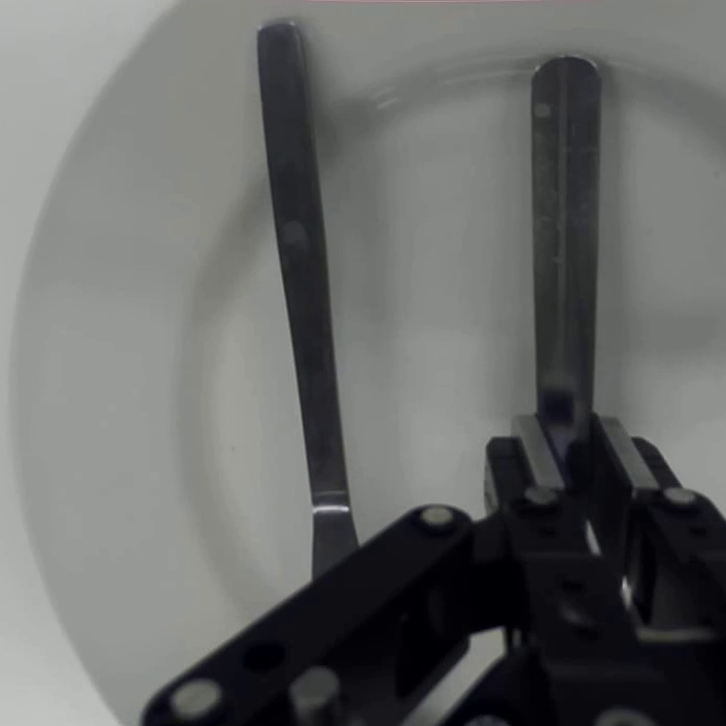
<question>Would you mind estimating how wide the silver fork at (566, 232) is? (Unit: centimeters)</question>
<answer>1.5 cm</answer>
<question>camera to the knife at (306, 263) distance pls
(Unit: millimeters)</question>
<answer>170 mm</answer>
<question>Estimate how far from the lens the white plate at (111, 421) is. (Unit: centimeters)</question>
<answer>18.8 cm</answer>
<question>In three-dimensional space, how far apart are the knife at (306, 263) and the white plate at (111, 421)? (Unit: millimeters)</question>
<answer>69 mm</answer>
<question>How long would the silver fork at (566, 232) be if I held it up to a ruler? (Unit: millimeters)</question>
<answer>89 mm</answer>
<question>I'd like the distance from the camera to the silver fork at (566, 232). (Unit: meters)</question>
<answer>0.166 m</answer>
